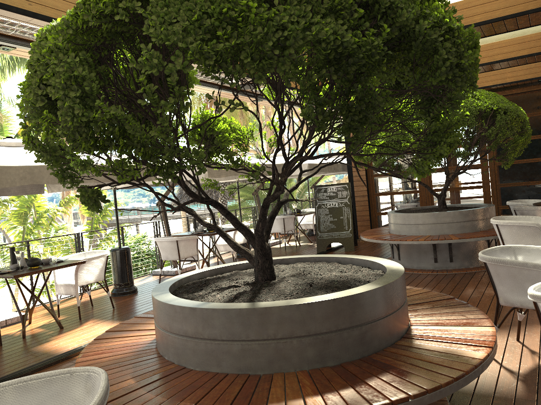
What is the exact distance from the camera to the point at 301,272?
10.1 feet

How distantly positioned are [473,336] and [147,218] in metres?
44.8

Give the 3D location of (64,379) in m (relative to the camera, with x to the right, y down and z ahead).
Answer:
(-0.82, 0.74, 1.87)

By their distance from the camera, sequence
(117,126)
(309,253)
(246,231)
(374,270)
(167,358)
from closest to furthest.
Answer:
(117,126) < (167,358) < (246,231) < (374,270) < (309,253)

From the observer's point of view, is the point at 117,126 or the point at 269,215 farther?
the point at 269,215

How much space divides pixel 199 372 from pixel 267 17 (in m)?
1.73

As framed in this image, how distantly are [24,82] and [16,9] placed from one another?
1.62m

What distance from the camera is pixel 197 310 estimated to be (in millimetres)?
2398

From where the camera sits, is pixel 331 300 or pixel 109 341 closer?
pixel 331 300

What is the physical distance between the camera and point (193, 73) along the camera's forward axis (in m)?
3.72

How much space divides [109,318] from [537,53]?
6.88m

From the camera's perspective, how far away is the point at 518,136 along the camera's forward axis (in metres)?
7.15

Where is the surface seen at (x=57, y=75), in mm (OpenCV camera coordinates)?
(-844, -469, 1858)

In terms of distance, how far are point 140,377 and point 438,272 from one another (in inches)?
205

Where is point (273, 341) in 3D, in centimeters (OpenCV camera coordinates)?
(1, 72, 228)

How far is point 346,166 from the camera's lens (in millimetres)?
11601

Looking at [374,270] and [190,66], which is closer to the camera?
[190,66]

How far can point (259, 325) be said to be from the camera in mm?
2286

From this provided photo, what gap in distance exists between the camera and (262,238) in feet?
9.43

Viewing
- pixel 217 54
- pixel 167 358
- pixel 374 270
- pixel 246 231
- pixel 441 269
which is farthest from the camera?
pixel 441 269

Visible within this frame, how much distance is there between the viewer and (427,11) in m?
2.03

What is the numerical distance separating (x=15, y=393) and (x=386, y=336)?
175 centimetres

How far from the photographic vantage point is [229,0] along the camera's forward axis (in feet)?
5.67
